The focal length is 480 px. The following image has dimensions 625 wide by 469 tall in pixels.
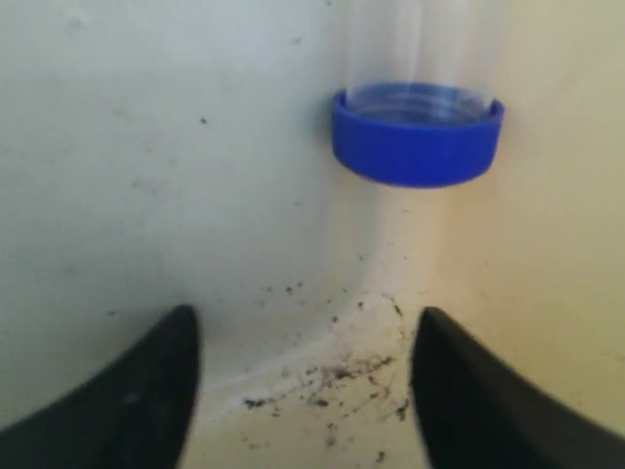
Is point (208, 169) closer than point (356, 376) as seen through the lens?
Yes

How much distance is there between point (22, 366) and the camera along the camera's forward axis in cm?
11.0

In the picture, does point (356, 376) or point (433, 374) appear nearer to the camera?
point (433, 374)

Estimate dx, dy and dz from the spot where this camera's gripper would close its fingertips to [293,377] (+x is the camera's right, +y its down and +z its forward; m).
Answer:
(-0.005, 0.017, 0.027)

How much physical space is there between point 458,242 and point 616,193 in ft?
0.145

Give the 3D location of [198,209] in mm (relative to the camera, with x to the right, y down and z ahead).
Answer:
(-25, -1, 106)

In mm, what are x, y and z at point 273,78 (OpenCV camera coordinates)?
(-7, -28, 98)

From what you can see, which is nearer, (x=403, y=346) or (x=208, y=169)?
(x=208, y=169)

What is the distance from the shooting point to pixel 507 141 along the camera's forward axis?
104 mm

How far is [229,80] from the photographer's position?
0.095 metres

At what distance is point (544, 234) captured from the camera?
101 mm

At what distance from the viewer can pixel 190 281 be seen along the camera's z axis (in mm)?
115

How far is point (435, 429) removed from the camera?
0.340ft

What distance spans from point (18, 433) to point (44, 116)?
52 mm

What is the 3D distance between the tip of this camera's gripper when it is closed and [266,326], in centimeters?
1.7

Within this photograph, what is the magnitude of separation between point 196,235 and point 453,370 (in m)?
0.061

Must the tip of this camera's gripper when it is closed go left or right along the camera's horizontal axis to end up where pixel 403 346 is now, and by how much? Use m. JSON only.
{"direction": "right", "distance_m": 0.028}

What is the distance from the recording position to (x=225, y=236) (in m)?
0.112

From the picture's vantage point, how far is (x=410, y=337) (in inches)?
5.68

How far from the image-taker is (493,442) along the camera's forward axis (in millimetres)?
76

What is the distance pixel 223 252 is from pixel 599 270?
7.9cm

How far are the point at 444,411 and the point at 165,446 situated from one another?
5.6 centimetres

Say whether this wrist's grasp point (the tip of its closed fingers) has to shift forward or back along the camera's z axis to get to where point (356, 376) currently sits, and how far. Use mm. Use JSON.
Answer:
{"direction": "forward", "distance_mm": 27}

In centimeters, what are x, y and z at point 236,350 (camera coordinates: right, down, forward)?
(-2.0, 3.7, 13.3)
